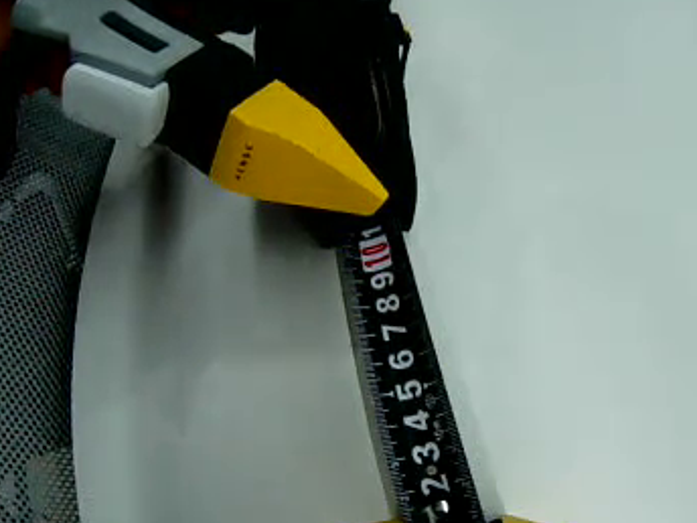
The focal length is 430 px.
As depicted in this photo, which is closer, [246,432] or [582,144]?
[246,432]

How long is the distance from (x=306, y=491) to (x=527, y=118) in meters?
0.184

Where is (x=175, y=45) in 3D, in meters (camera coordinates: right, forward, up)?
(-0.056, 0.113, 0.065)

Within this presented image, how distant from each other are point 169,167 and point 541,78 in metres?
0.205

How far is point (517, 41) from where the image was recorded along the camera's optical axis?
21.4cm

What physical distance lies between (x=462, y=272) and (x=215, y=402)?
106 millimetres

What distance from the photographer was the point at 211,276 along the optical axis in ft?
0.590

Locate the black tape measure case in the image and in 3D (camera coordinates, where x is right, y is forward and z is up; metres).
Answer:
(331, 43), at (-0.009, 0.129, 0.071)

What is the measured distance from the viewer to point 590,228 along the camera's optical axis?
0.152 m

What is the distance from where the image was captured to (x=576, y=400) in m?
0.124

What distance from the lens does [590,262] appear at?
14.5 cm

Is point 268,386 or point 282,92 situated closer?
point 282,92

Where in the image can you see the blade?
[404, 402]

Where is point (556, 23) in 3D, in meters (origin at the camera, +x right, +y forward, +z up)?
(0.120, 0.220, 0.157)

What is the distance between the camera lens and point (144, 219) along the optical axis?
0.207m

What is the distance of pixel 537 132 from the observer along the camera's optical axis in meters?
0.179

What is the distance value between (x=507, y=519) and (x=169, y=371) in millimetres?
138

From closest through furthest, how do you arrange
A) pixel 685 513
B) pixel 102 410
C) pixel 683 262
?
pixel 685 513
pixel 683 262
pixel 102 410

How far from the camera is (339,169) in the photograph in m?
0.119
